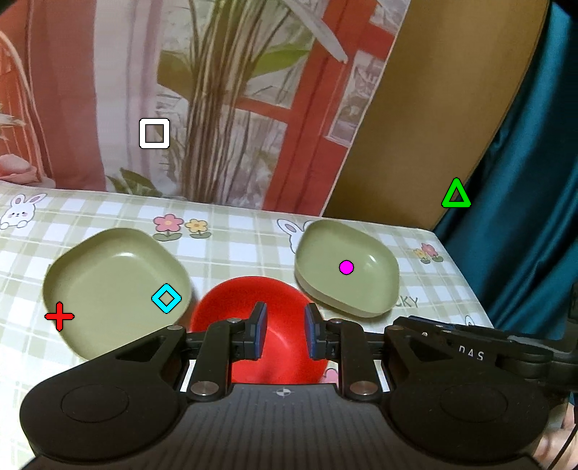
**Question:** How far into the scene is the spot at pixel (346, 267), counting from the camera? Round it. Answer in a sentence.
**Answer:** It's 36 cm away.

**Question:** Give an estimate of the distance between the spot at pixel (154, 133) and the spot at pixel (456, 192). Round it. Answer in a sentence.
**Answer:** I'd say 57 cm.

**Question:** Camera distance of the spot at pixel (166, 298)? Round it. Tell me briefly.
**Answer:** Close to 25 cm.

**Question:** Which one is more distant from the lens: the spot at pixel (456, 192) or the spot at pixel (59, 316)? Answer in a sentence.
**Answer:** The spot at pixel (456, 192) is farther.

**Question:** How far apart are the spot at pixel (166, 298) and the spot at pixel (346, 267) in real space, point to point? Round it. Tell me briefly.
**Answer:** About 23 cm apart.

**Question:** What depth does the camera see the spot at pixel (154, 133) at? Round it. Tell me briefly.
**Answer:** Depth: 32 cm.

